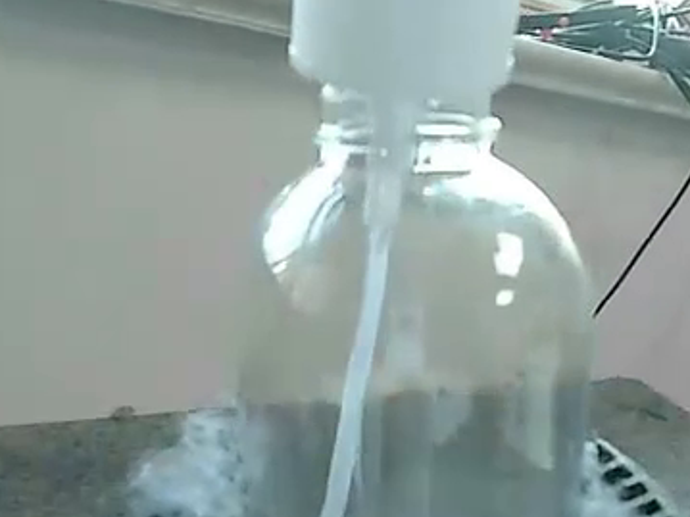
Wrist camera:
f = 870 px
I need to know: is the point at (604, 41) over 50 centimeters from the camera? Yes
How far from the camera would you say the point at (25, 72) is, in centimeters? Somewhere near 44.0 centimeters.
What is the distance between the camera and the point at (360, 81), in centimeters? The depth is 9.9 centimeters.
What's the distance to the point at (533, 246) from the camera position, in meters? Depth: 0.105 meters.
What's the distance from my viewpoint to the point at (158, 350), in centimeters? It's 52.1 centimeters away.
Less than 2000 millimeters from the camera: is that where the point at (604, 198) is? Yes
